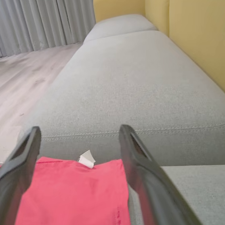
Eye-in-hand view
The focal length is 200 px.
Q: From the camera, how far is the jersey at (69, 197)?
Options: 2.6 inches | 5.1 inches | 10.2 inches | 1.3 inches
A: 10.2 inches
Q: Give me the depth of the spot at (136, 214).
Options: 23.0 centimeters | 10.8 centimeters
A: 23.0 centimeters
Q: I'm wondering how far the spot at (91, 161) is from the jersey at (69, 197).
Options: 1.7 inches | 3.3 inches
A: 3.3 inches
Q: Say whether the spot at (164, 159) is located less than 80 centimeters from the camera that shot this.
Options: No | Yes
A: Yes
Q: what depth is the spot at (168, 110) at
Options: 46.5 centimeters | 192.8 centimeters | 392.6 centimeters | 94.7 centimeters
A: 46.5 centimeters
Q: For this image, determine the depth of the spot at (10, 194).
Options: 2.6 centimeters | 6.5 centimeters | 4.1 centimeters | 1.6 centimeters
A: 6.5 centimeters
